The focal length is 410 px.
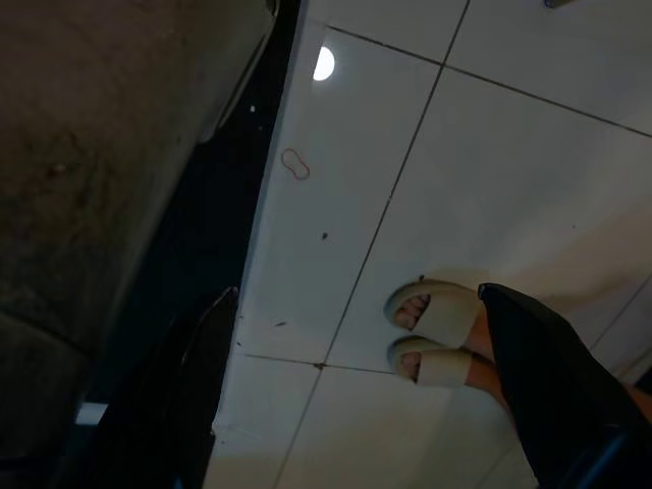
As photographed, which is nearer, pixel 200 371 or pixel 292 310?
pixel 200 371

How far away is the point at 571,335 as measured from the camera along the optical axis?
8.3 cm

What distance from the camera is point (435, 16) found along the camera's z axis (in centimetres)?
51.0

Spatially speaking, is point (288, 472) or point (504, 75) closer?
point (504, 75)

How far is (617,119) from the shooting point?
1.998 ft

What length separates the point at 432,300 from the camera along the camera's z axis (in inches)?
28.87

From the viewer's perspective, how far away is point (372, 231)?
0.66 m

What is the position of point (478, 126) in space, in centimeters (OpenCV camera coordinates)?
(21.9, -16.0, 59.2)

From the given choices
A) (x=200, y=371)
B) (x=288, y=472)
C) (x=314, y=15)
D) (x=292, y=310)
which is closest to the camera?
(x=200, y=371)

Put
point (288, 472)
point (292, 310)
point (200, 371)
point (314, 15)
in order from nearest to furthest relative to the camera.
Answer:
point (200, 371), point (314, 15), point (292, 310), point (288, 472)

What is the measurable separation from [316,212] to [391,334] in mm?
303

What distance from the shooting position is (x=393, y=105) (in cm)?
56.0

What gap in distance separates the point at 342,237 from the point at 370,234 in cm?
4.4

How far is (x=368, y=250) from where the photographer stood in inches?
26.65

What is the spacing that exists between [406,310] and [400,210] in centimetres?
20.5

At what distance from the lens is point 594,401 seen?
0.227ft

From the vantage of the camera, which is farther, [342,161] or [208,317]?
[342,161]

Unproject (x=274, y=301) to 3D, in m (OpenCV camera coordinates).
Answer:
(-0.088, 0.106, 0.708)

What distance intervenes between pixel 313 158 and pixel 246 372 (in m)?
0.46

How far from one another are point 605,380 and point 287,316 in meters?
0.68

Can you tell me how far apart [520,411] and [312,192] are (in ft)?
1.75

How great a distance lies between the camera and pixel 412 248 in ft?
2.24

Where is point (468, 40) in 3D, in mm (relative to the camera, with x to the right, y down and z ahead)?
(180, -251, 521)
